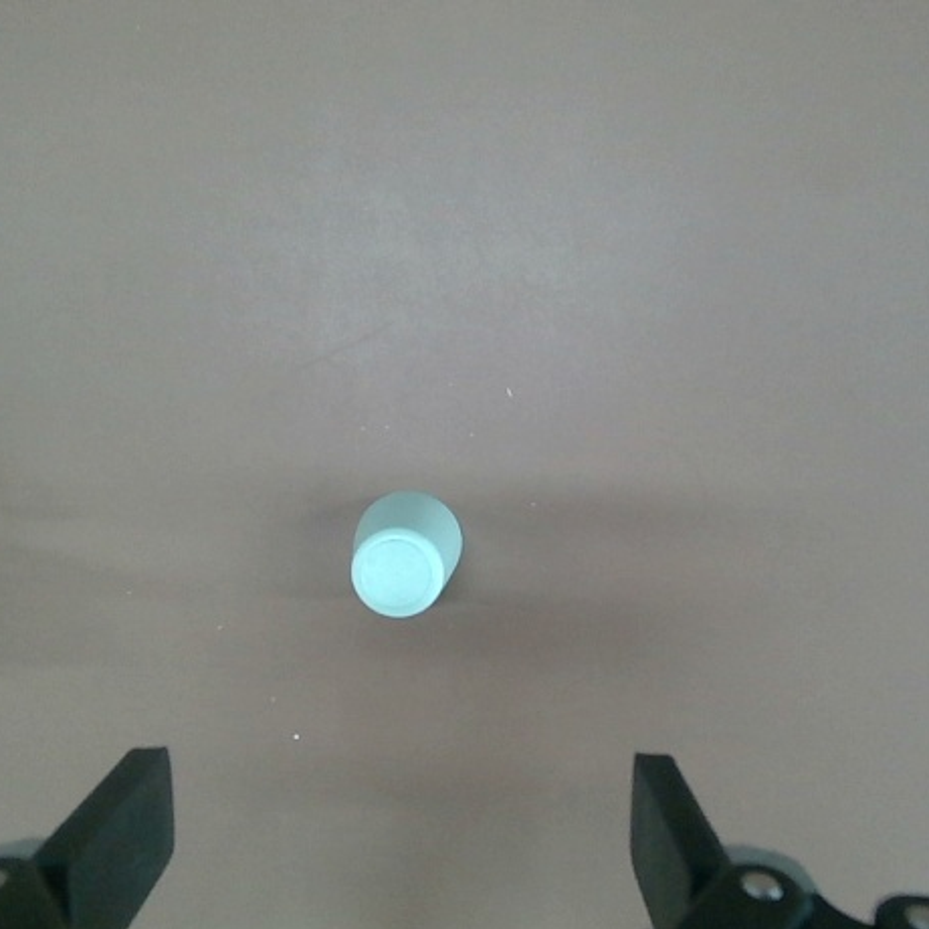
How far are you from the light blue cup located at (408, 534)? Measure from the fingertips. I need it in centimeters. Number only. 31
